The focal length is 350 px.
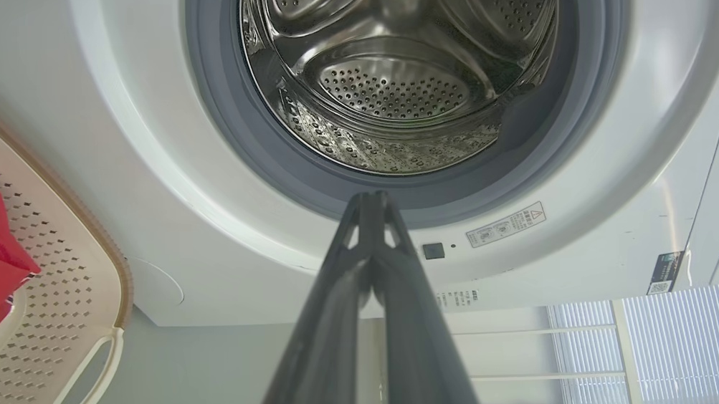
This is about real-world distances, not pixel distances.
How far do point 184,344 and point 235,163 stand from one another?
0.45 m

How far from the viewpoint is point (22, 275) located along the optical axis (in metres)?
0.31

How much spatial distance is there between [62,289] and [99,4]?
32.3 centimetres

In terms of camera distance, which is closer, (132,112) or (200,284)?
(132,112)

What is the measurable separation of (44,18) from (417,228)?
14.67 inches

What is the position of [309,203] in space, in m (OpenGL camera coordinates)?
(-0.052, -0.001, -0.377)

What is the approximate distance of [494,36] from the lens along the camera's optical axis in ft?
2.12

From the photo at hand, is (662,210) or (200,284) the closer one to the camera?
(662,210)

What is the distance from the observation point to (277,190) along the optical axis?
370 mm

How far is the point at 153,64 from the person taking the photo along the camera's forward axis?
1.013 ft

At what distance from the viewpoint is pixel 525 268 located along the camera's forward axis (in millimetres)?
362

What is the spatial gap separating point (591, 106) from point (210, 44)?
1.036ft

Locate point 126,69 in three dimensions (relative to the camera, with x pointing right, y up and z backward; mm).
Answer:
(-207, 118, -313)

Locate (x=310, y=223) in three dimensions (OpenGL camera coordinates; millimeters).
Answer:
(-54, -23, -396)

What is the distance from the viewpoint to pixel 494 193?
0.33 meters

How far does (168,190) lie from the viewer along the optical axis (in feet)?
1.22

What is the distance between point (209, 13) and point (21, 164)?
237mm

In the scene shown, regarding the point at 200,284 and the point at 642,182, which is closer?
the point at 642,182

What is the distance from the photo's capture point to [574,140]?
286 millimetres

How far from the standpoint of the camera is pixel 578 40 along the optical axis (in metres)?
0.24

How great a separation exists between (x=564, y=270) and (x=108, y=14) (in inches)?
18.81
